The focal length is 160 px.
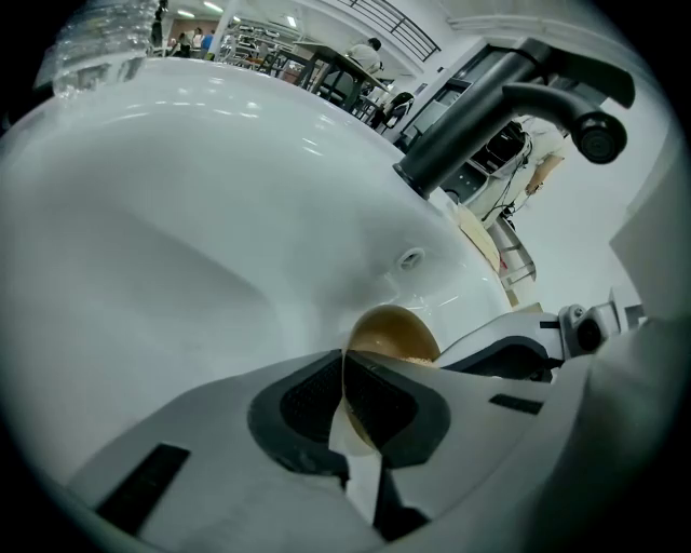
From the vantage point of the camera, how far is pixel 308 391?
69mm

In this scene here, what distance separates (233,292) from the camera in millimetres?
93

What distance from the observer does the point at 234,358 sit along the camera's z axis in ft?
0.300

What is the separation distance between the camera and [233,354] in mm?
92

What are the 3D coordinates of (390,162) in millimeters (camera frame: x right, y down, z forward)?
(39, -93, 120)

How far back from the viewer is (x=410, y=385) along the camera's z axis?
61 millimetres

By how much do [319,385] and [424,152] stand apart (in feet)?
0.580

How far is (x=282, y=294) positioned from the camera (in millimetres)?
112

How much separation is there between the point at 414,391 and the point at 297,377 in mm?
55

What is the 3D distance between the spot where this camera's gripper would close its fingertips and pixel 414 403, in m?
0.063

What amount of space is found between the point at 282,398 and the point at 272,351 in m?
0.057

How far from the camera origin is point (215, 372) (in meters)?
0.080

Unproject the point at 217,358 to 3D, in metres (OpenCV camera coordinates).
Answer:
(-0.084, 0.057, 0.085)

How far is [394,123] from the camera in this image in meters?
3.254

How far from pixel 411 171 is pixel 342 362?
15.5 centimetres

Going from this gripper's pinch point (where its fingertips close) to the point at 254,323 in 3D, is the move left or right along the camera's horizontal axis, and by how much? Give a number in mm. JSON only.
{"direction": "left", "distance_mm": 71}

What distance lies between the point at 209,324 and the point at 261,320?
0.035m

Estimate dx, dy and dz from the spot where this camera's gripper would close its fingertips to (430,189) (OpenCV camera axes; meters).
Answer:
(0.066, -0.124, 0.012)

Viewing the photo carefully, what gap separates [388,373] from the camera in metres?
0.073

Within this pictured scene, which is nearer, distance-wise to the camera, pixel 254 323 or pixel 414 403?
pixel 414 403

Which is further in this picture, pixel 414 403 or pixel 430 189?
pixel 430 189

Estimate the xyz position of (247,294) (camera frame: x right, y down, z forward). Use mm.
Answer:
(-64, 15, 100)

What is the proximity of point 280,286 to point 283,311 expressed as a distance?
21 mm
